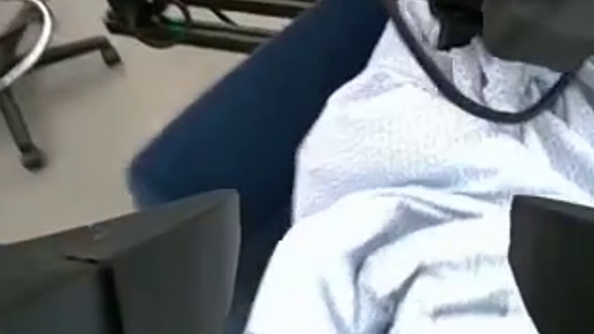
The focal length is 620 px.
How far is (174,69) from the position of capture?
6.100ft

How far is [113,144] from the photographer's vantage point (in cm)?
173.3

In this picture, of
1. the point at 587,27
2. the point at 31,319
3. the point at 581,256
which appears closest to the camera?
the point at 31,319

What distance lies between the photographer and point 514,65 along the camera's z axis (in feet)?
1.136

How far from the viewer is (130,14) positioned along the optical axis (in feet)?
2.038

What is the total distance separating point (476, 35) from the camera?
34.2cm

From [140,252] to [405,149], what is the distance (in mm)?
287

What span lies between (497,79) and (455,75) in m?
0.024

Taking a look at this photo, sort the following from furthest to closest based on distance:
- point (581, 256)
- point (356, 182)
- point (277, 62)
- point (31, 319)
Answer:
1. point (277, 62)
2. point (356, 182)
3. point (581, 256)
4. point (31, 319)

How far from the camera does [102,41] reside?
1.878m

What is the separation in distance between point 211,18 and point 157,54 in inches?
52.39

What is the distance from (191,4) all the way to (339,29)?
0.825 feet

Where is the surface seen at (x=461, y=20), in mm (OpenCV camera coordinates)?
(90, -81, 333)

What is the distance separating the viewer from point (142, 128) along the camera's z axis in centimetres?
174.7

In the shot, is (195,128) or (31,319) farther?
(195,128)

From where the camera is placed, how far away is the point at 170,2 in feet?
2.089

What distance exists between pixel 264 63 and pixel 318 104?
57 mm

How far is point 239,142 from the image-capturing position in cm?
40.5

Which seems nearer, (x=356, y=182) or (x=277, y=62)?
(x=356, y=182)

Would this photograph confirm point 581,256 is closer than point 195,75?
Yes

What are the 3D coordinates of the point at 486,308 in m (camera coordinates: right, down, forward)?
(0.093, 0.069, 0.310)

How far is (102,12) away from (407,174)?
75.77 inches

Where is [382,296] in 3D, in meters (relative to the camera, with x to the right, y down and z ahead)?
(0.044, 0.066, 0.322)
